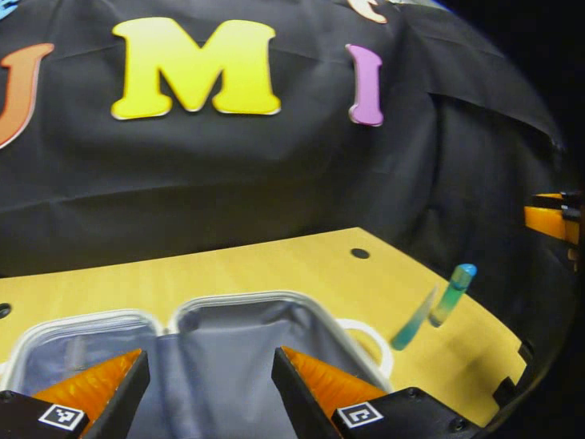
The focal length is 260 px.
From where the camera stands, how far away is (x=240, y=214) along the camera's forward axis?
56.2 cm

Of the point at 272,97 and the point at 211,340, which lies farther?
the point at 272,97

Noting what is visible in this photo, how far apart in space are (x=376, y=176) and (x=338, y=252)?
31.0cm

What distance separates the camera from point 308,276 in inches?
20.38

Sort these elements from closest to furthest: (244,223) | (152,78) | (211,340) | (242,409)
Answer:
(242,409) < (211,340) < (152,78) < (244,223)

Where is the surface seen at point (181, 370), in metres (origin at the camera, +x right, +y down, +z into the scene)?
(-0.105, 0.179, 0.202)

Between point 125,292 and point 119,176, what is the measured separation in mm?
250

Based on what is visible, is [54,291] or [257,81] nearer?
[54,291]

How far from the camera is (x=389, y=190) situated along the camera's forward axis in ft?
2.677

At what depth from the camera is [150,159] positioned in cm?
41.1

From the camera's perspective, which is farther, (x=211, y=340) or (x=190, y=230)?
(x=190, y=230)

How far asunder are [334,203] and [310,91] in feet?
1.117

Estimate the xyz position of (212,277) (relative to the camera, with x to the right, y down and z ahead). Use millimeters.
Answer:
(-153, 128, 462)

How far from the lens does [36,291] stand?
0.277 m

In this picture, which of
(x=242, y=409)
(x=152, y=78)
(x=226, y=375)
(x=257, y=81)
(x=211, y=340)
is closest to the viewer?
(x=242, y=409)

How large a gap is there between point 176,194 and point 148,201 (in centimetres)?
5.9

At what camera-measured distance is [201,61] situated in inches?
15.64

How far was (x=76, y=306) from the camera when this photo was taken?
285 millimetres

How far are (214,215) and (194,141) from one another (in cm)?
18.6

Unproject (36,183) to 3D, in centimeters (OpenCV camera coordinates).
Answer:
(-45.5, -10.0, 28.6)

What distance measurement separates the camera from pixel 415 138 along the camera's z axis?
82.7cm

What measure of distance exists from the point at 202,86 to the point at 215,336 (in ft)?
1.644

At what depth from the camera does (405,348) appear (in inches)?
13.61
